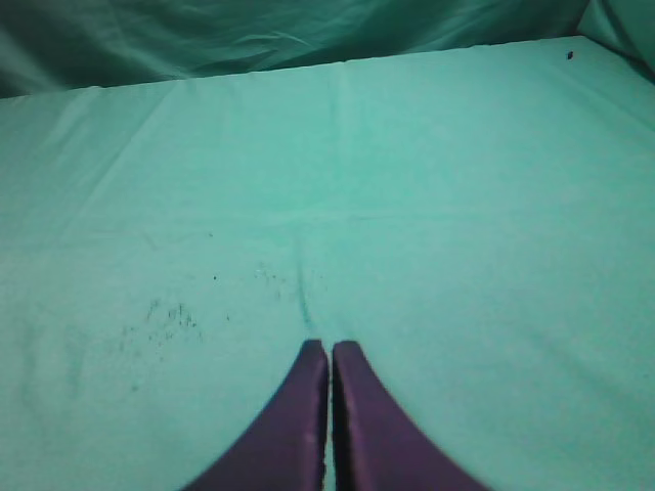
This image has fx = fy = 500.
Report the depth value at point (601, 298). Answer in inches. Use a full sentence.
Point (601, 298) sits 11.9 in from the camera.
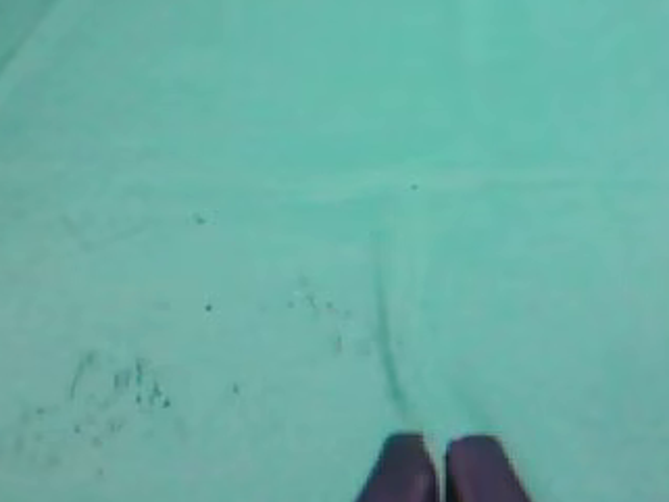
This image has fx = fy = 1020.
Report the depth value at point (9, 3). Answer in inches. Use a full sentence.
Point (9, 3) sits 24.3 in from the camera.
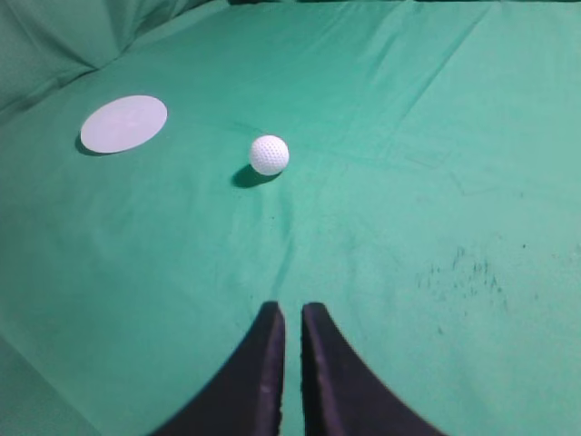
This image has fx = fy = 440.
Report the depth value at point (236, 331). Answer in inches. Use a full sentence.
Point (236, 331) sits 13.2 in from the camera.
